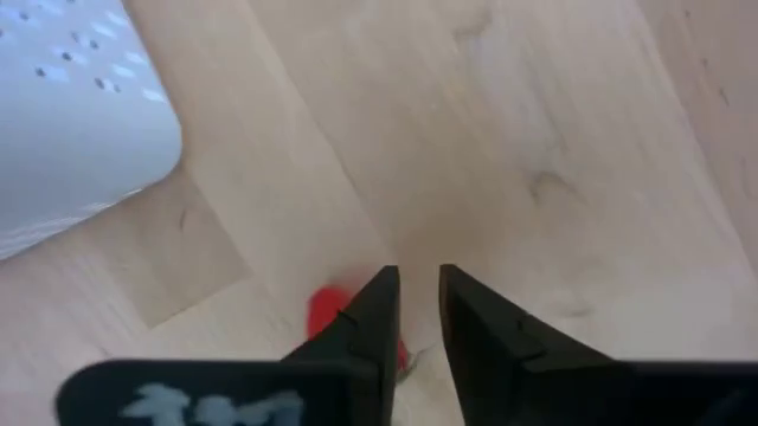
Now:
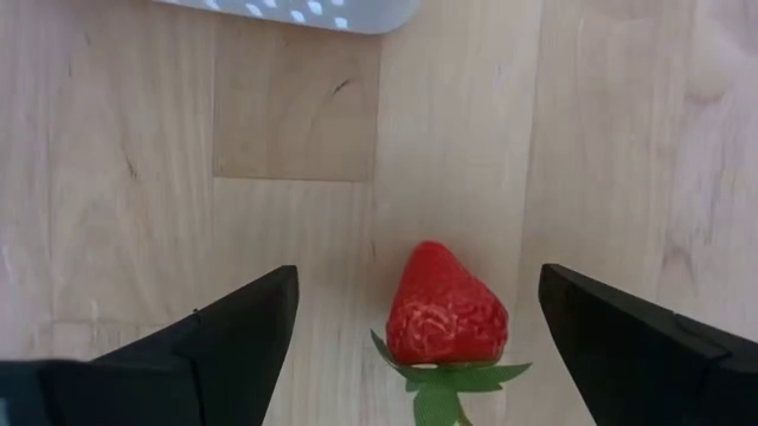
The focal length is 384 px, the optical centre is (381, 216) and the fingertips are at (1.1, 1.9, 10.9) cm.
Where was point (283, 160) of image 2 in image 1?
[184, 292]
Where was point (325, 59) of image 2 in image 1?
[158, 209]
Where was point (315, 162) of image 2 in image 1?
[206, 281]
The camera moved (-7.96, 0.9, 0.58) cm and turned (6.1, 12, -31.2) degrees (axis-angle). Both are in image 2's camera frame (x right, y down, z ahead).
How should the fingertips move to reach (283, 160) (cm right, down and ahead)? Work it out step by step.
Same point in image 1: (184, 292)
Lens distortion: small
Corrected for the turn = (184, 292) rotated by (-6.1, -12, 31.2) degrees = (43, 191)
Disparity in x = 43 - 283 = -240 px
Pixels from centre = 43 - 381 = -338 px
Depth = (focal length × move right - pixels from centre × move ahead) / disparity = (384 × (-7.96) - (-338) × 0.58) / (-240) = (-3056.64 - (-196.04)) / (-240) = -2860.6 / (-240) = 11.9 cm
Right of the camera = (x - centre x) × depth / focal length = (283 - 381) × 11.9 / 384 = -3.0 cm
Down from the camera = (y - centre y) × depth / focal length = (160 - 216) × 11.9 / 384 = -1.7 cm
Offset = (right, down, depth) - fingertips = (-3.0, -1.7, 11.9) - (1.1, 1.9, 10.9) = (-4.1, -3.6, 1.0) cm
Would closing now pinch that exact spot? no
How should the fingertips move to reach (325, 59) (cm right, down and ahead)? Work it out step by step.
Same point in image 1: (158, 209)
Lens distortion: small
Corrected for the turn = (158, 209) rotated by (-6.1, -12, 31.2) degrees = (74, 96)
Disparity in x = 74 - 325 = -251 px
Pixels from centre = 74 - 381 = -307 px
Depth = (focal length × move right - pixels from centre × move ahead) / disparity = (384 × (-7.96) - (-307) × 0.58) / (-251) = (-3056.64 - (-178.06)) / (-251) = -2878.58 / (-251) = 11.5 cm
Right of the camera = (x - centre x) × depth / focal length = (325 - 381) × 11.5 / 384 = -1.7 cm
Down from the camera = (y - centre y) × depth / focal length = (59 - 216) × 11.5 / 384 = -4.7 cm
Offset = (right, down, depth) - fingertips = (-1.7, -4.7, 11.5) - (1.1, 1.9, 10.9) = (-2.8, -6.6, 0.6) cm
Would closing now pinch that exact spot? no
